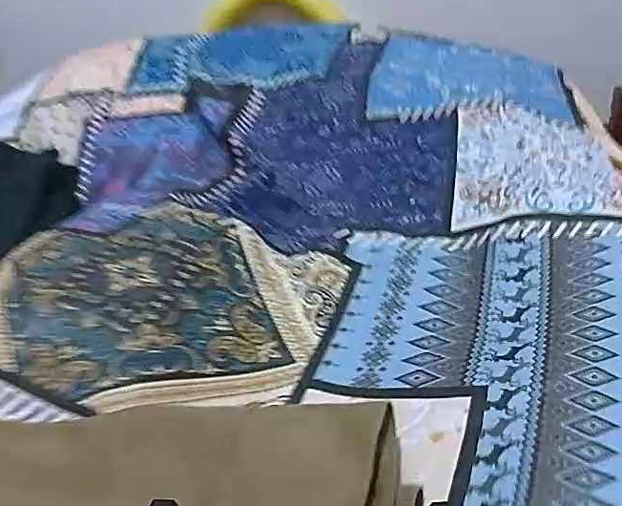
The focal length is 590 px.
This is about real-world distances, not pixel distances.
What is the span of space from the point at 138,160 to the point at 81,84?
17.9cm

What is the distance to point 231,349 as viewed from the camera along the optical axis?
0.318m

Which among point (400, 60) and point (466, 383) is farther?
point (400, 60)

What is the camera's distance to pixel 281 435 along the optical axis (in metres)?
0.238

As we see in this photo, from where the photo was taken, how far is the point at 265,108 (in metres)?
0.571

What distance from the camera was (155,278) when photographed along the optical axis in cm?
33.2

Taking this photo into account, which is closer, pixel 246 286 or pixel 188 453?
pixel 188 453

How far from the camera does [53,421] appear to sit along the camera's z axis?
0.263 meters

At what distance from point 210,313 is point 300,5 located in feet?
3.812

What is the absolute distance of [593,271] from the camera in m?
0.309

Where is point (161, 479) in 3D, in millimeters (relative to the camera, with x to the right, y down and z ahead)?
(-61, 90, 220)

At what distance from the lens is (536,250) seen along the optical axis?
1.113 ft

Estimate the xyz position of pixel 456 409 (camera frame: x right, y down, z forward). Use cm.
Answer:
(6.9, 7.2, 26.6)

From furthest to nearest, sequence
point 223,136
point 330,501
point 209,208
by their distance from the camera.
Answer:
point 223,136, point 209,208, point 330,501

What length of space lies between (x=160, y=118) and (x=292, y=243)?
0.918 ft

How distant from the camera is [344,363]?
32.2cm

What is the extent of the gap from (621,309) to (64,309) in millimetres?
301

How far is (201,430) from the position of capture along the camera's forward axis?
24.2 centimetres

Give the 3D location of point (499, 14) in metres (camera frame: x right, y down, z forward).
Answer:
(0.429, -0.571, 1.254)

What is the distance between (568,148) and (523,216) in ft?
0.317

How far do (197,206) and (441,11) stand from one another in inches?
42.32

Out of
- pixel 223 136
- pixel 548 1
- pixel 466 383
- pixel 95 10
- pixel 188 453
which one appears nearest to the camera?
pixel 188 453

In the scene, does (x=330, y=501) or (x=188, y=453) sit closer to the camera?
(x=330, y=501)
